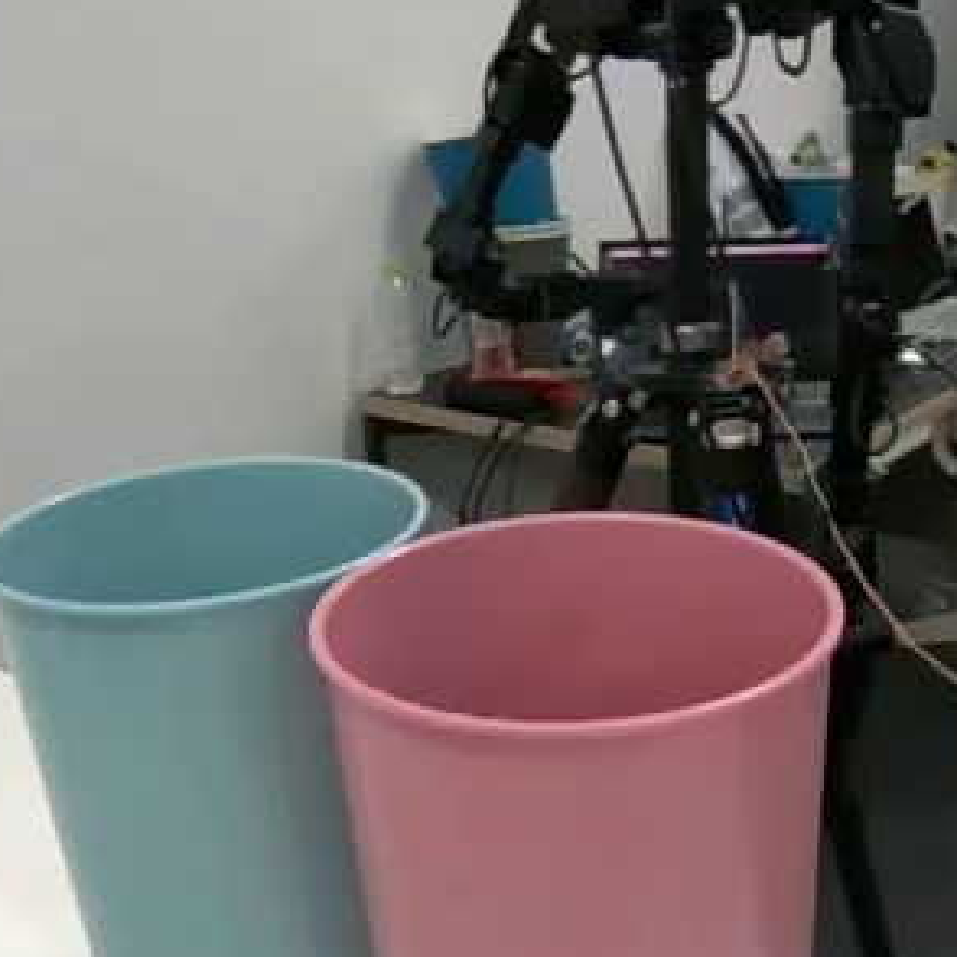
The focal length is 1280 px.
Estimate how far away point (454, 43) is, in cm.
200.6
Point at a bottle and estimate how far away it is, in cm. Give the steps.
Location: (392, 327)
Endpoints: (395, 262), (395, 395)
Apparent size = 395 - 262 = 133 px
True size ~ 20.9 cm
Depth = focal length * true size / apparent size = 1280 * 20.9 / 133 = 201.1 cm
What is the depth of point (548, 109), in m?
1.02
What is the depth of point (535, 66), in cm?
99.4
